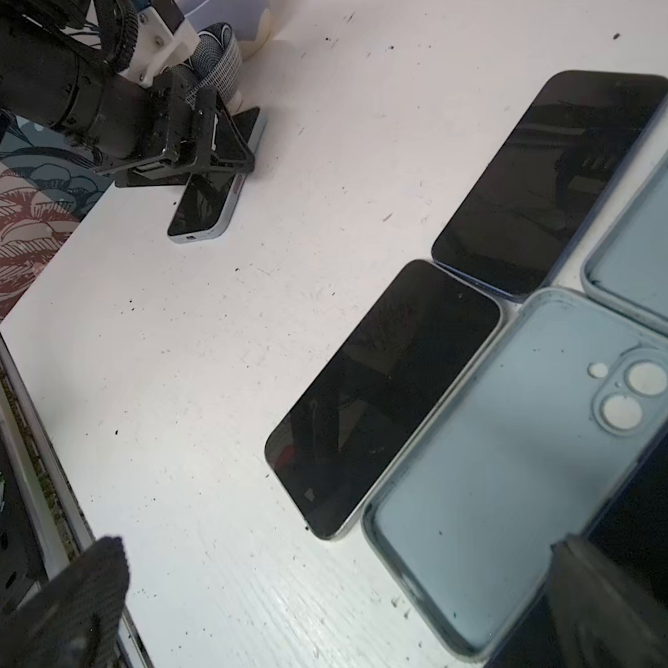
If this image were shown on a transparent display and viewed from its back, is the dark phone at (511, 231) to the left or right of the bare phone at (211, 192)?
Left

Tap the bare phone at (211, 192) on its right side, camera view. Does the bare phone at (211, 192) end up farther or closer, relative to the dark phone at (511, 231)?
Farther

